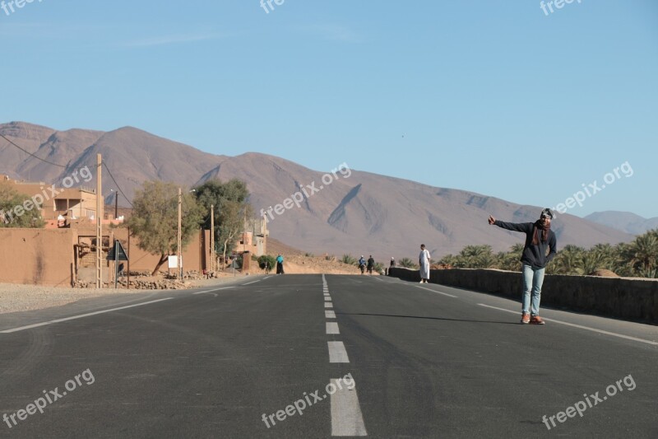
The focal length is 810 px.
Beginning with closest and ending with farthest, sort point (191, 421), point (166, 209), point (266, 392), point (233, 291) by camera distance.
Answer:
1. point (191, 421)
2. point (266, 392)
3. point (233, 291)
4. point (166, 209)

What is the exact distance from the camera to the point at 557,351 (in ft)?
33.2

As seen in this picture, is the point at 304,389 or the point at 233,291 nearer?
the point at 304,389

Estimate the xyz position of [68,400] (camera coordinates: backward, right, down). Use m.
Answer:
(-6.66, -2.14, 1.49)

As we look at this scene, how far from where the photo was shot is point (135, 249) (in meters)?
71.7

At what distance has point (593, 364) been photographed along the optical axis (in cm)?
889

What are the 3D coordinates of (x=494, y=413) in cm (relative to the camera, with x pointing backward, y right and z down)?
(-616, 126, 148)

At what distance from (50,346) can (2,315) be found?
6.70 metres

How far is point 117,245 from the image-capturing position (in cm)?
3375

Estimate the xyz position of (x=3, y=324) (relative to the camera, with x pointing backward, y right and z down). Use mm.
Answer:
(-13648, -5487, 1762)

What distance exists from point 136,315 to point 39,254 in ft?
103

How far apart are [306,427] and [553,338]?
23.0 ft

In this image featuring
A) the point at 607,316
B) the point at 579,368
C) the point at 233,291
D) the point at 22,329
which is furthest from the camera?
the point at 233,291

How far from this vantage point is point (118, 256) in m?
33.8

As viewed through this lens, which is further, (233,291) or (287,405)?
(233,291)

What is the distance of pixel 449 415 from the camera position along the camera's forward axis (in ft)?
19.9

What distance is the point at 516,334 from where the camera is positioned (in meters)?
12.2

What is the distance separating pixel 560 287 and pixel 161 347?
14125 millimetres

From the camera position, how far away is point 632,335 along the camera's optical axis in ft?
41.3

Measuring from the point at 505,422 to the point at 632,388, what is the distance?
7.02 ft

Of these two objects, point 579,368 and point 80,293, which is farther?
point 80,293

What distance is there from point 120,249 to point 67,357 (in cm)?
2559

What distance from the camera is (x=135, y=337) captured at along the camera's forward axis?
37.3 ft
